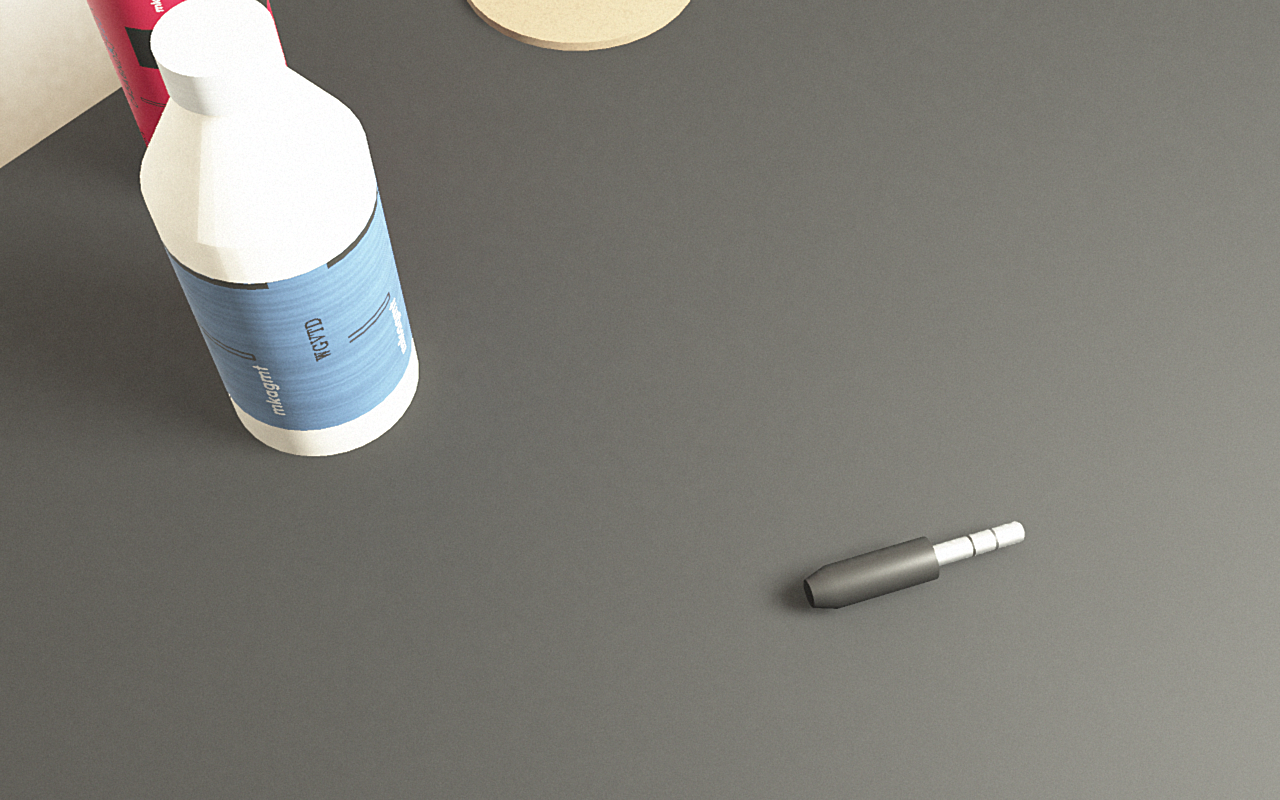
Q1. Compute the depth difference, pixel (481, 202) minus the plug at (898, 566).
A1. 9.8 cm.

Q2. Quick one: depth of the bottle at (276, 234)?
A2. 37.4 cm.

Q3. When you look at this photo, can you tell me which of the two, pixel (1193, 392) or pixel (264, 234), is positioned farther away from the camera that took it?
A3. Pixel (1193, 392).

